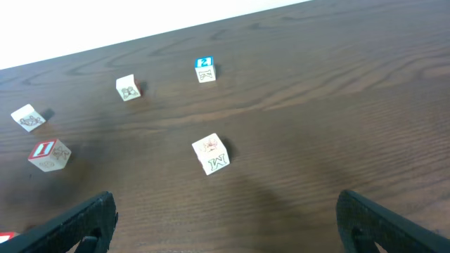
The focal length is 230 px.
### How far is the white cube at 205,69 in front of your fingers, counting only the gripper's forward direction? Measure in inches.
12.0

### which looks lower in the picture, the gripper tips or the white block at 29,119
the gripper tips

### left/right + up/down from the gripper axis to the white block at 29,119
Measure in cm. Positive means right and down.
(-32.1, 7.4)

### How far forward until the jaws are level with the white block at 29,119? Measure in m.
0.269

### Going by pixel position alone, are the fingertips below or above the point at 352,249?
above

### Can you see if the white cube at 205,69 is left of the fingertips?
yes

